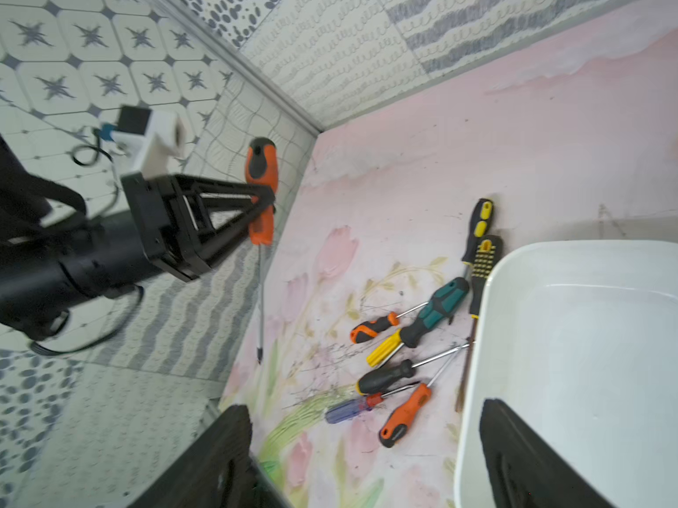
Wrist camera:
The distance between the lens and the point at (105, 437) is 630 mm.
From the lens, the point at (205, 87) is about 712 mm away.
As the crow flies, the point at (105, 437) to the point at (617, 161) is 931 mm.
